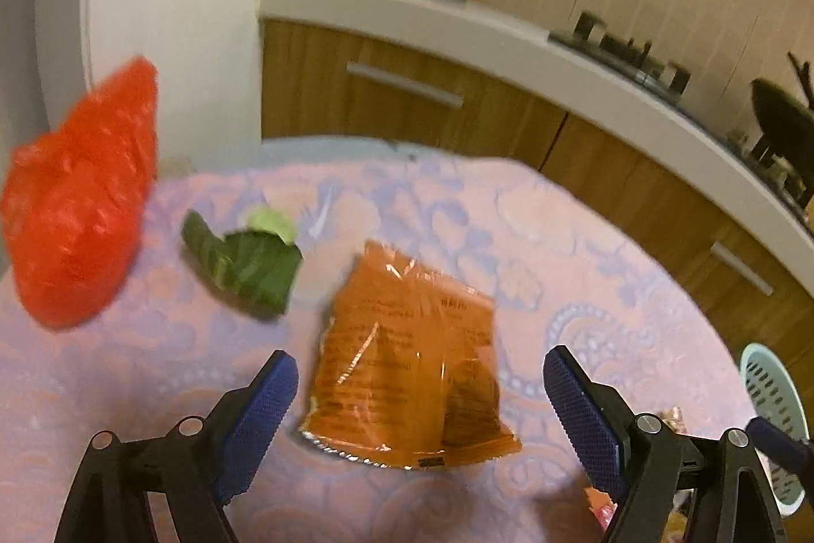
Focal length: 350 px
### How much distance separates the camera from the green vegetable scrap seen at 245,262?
Maybe 13.6 cm.

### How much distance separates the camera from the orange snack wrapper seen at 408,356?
Maybe 13.7 cm.

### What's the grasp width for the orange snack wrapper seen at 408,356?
I'd put it at 7.6 cm.

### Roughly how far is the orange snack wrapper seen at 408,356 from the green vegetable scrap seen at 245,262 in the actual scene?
About 7.9 cm.

